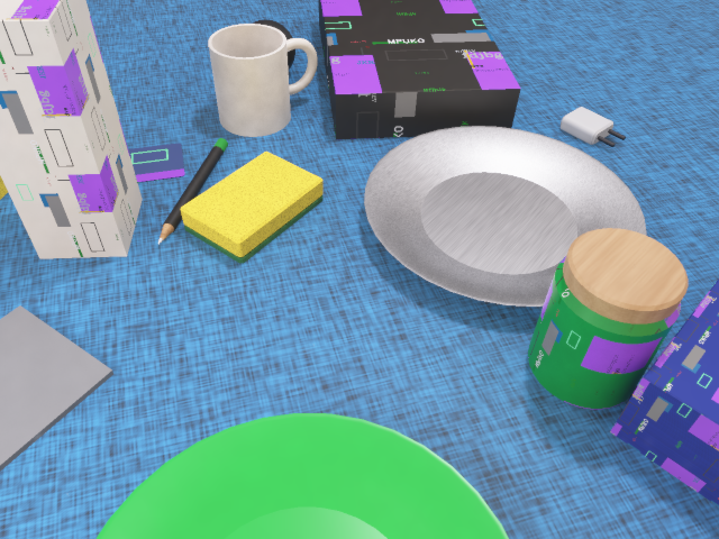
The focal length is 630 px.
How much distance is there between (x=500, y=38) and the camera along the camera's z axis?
78.5cm

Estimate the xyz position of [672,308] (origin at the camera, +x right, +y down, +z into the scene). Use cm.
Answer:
(17.2, 2.1, 34.5)

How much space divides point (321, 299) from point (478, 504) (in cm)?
19.3

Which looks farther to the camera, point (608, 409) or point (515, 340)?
point (515, 340)

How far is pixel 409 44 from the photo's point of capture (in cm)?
65.6

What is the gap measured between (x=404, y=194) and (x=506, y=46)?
0.337 m

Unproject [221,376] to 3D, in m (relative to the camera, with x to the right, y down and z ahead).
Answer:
(-0.092, 0.072, 0.420)

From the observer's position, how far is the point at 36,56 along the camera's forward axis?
0.376 meters

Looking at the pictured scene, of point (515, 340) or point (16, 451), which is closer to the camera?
point (16, 451)

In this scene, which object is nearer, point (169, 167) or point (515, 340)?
point (515, 340)

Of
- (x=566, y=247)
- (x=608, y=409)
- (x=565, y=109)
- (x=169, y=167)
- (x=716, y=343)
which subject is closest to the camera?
(x=716, y=343)

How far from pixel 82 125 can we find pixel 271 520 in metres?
0.276

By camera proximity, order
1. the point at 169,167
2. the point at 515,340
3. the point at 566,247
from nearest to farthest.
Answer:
the point at 515,340
the point at 566,247
the point at 169,167

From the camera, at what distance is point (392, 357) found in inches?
17.13

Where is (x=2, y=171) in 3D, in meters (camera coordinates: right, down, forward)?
(-0.246, -0.068, 0.432)

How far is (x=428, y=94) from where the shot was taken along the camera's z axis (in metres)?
0.594

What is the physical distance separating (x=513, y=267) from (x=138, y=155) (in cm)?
36.0

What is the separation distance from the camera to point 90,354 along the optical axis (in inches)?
16.94

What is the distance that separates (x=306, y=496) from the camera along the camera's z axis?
358 mm

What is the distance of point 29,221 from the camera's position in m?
0.465

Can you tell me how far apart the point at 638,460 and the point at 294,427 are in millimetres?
211

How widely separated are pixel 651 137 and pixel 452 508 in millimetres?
466

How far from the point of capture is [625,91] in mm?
701
